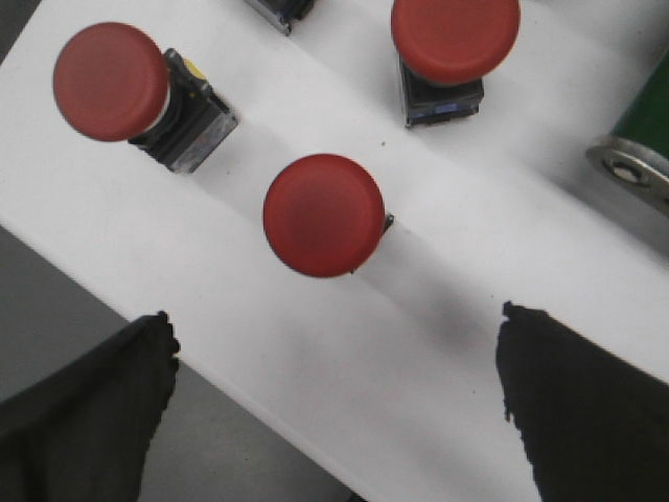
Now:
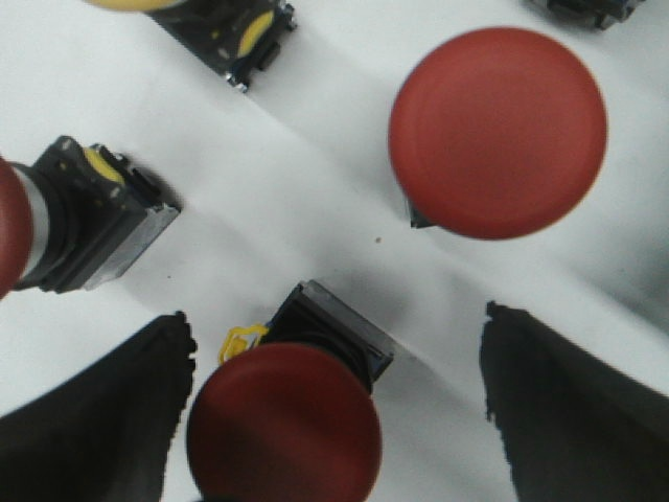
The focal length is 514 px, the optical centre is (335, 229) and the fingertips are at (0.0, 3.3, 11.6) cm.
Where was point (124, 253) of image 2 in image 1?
[199, 148]
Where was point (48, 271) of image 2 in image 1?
[161, 134]
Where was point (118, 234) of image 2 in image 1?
[204, 120]
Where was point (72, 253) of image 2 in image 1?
[176, 125]
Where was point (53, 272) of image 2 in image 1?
[163, 138]
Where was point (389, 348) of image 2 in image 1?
[390, 216]
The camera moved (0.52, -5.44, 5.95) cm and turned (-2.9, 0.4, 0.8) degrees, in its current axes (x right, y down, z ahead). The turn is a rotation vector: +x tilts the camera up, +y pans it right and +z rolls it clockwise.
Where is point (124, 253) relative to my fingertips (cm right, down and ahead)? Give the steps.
Same point in image 1: (199, 148)
Lens distortion: small
Corrected for the turn = (199, 148) rotated by (2.9, -0.4, -0.8) degrees = (193, 123)
Disparity in y = 123 − 253 = -130 px
Pixels from centre = 123 − 229 = -106 px
Depth = (focal length × move down − pixels from centre × move ahead) ÷ disparity = (514 × (-5.44) − (-106) × 5.95) ÷ (-130) = (-2796.16 − (-630.7)) ÷ (-130) = -2165.46 ÷ (-130) = 16.7 cm
Right of the camera = (x − centre x) × depth ÷ focal length = (124 − 335) × 16.7 ÷ 514 = -6.9 cm
Down from the camera = (y − centre y) × depth ÷ focal length = (253 − 229) × 16.7 ÷ 514 = 0.8 cm
From the fingertips = (right, down, depth) − fingertips = (-6.9, 0.8, 16.7) − (0.0, 3.3, 11.6) = (-6.9, -2.5, 5.1) cm
If I closed now, would that point be between the fingertips? no
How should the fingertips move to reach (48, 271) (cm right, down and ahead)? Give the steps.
Same point in image 1: (161, 134)
Lens distortion: small
Corrected for the turn = (161, 134) rotated by (2.9, -0.4, -0.8) degrees = (154, 109)
Disparity in y = 109 − 271 = -162 px
Pixels from centre = 109 − 229 = -120 px
Depth = (focal length × move down − pixels from centre × move ahead) ÷ disparity = (514 × (-5.44) − (-120) × 5.95) ÷ (-162) = (-2796.16 − (-714)) ÷ (-162) = -2082.16 ÷ (-162) = 12.9 cm
Right of the camera = (x − centre x) × depth ÷ focal length = (48 − 335) × 12.9 ÷ 514 = -7.2 cm
Down from the camera = (y − centre y) × depth ÷ focal length = (271 − 229) × 12.9 ÷ 514 = 1.1 cm
From the fingertips = (right, down, depth) − fingertips = (-7.2, 1.1, 12.9) − (0.0, 3.3, 11.6) = (-7.2, -2.2, 1.3) cm
If I closed now, would that point be between the fingertips? no
